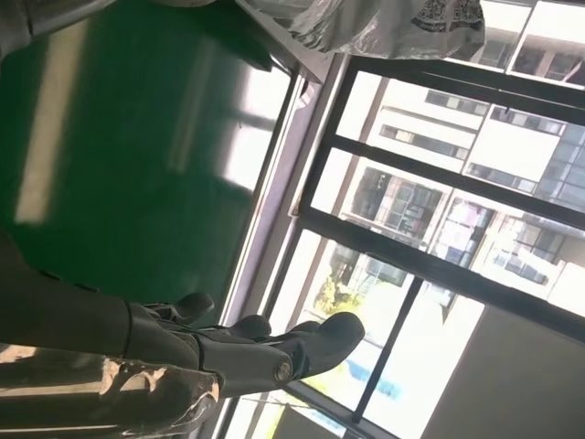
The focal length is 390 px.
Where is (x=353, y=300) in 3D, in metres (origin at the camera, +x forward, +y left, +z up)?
(2.798, -0.419, -0.567)

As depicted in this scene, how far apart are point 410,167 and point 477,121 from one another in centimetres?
47.2

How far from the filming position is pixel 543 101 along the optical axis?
7.794 feet

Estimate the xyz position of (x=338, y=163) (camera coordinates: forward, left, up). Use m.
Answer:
(2.817, -0.318, 0.394)

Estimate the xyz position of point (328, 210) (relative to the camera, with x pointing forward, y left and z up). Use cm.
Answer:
(283.0, -24.9, 6.1)

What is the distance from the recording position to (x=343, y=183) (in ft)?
9.20

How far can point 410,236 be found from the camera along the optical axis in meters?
2.66

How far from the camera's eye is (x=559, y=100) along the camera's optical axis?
2.34 meters

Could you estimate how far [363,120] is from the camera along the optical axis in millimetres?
2784

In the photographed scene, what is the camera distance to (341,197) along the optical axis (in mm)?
2803

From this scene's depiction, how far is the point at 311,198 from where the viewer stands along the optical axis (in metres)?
2.86

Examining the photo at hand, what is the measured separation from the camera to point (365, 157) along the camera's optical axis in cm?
277.2

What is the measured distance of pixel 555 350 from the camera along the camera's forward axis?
7.444ft
